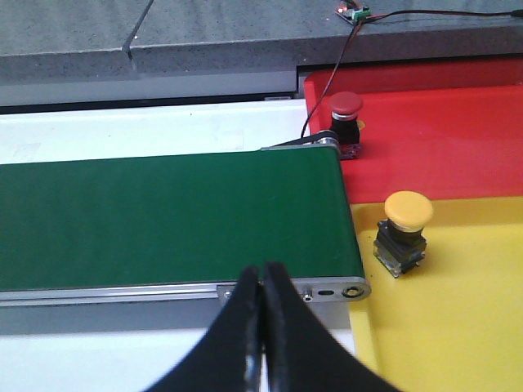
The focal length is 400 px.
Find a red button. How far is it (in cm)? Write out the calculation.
Position in the image: (346, 102)
Opposite edges: (329, 103), (362, 103)
Size in the image = 362 - 329 = 33 px
True size ≈ 3.5 cm
Depth = focal length * true size / size in the image = 400 * 3.5 / 33 = 42.4 cm
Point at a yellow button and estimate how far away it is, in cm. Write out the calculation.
Position in the image: (407, 207)
Opposite edges: (394, 194), (424, 224)
Size in the image = sqrt((424 - 394)^2 + (224 - 194)^2) = 42 px
True size ≈ 3.5 cm
Depth = focal length * true size / size in the image = 400 * 3.5 / 42 = 33.3 cm
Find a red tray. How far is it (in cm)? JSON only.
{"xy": [442, 140], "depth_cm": 49.6}
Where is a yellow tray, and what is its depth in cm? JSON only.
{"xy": [438, 328], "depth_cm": 33.1}
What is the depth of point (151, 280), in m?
0.308
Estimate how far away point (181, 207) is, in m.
0.358
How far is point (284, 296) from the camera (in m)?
0.092
